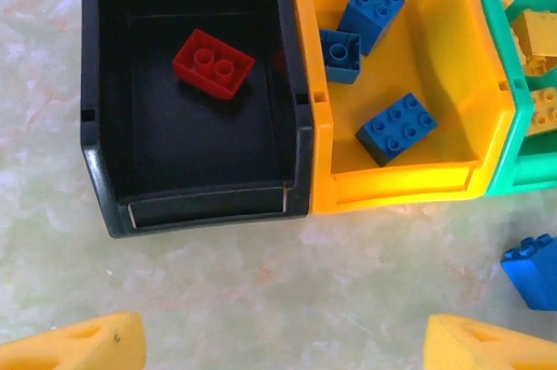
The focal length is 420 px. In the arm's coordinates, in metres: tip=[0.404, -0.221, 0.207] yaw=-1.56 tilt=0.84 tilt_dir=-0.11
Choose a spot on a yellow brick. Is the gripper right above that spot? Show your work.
Yellow brick: at (551, 116)
Where the gripper would land: (243, 312)
Error right in the picture ≈ 0.222 m
Error up in the picture ≈ 0.143 m
Picture right, in the arm's axes = (cos(yaw), sin(yaw)) = (cos(-1.56), sin(-1.56)) = (0.011, -1.000)
Picture up, in the arm's axes = (-sin(yaw), cos(yaw)) = (1.000, 0.011)
Move = error right * picture right + error up * picture up = 0.222 * (0.011, -1.000) + 0.143 * (1.000, 0.011) = (0.145, -0.220) m
Target = tip + move = (0.404, -0.221) + (0.145, -0.220) = (0.549, -0.441) m
Distance to move = sqrt(0.145^2 + (-0.220)^2) = 0.263 m
Lined up (within 0.02 m)? 0.263 >= 0.02, so no
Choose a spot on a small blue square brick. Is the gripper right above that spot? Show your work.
Small blue square brick: at (548, 273)
Where the gripper would land: (243, 312)
Error right in the picture ≈ 0.194 m
Error up in the picture ≈ 0.027 m
Picture right, in the arm's axes = (cos(yaw), sin(yaw)) = (cos(-1.56), sin(-1.56)) = (0.011, -1.000)
Picture up, in the arm's axes = (-sin(yaw), cos(yaw)) = (1.000, 0.011)
Move = error right * picture right + error up * picture up = 0.194 * (0.011, -1.000) + 0.027 * (1.000, 0.011) = (0.029, -0.194) m
Target = tip + move = (0.404, -0.221) + (0.029, -0.194) = (0.433, -0.415) m
Distance to move = sqrt(0.029^2 + (-0.194)^2) = 0.196 m
Lined up (within 0.02 m)? 0.196 >= 0.02, so no
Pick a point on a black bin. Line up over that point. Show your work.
Black bin: at (179, 157)
Where the gripper would land: (243, 312)
Error right in the picture ≈ -0.049 m
Error up in the picture ≈ 0.101 m
Picture right, in the arm's axes = (cos(yaw), sin(yaw)) = (cos(-1.56), sin(-1.56)) = (0.011, -1.000)
Picture up, in the arm's axes = (-sin(yaw), cos(yaw)) = (1.000, 0.011)
Move = error right * picture right + error up * picture up = -0.049 * (0.011, -1.000) + 0.101 * (1.000, 0.011) = (0.100, 0.050) m
Target = tip + move = (0.404, -0.221) + (0.100, 0.050) = (0.504, -0.171) m
Distance to move = sqrt(0.100^2 + 0.050^2) = 0.112 m
Lined up before moving (within 0.02 m)? 0.112 >= 0.02, so no
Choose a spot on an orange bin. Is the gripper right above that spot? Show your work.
Orange bin: at (435, 53)
Where the gripper would land: (243, 312)
Error right in the picture ≈ 0.130 m
Error up in the picture ≈ 0.182 m
Picture right, in the arm's axes = (cos(yaw), sin(yaw)) = (cos(-1.56), sin(-1.56)) = (0.011, -1.000)
Picture up, in the arm's axes = (-sin(yaw), cos(yaw)) = (1.000, 0.011)
Move = error right * picture right + error up * picture up = 0.130 * (0.011, -1.000) + 0.182 * (1.000, 0.011) = (0.183, -0.128) m
Target = tip + move = (0.404, -0.221) + (0.183, -0.128) = (0.587, -0.349) m
Distance to move = sqrt(0.183^2 + (-0.128)^2) = 0.223 m
Lined up (within 0.02 m)? 0.223 >= 0.02, so no
